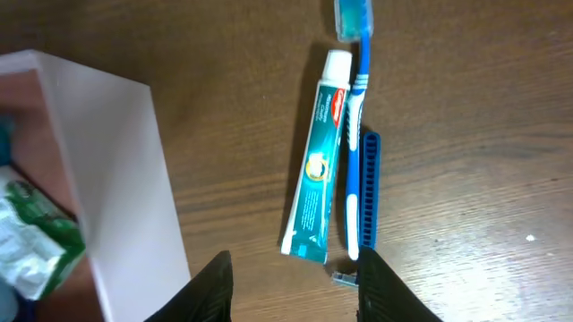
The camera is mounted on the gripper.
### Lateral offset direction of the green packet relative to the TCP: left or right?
left

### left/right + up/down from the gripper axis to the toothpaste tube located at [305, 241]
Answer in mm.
right by 15; down by 69

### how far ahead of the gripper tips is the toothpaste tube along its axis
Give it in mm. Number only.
95

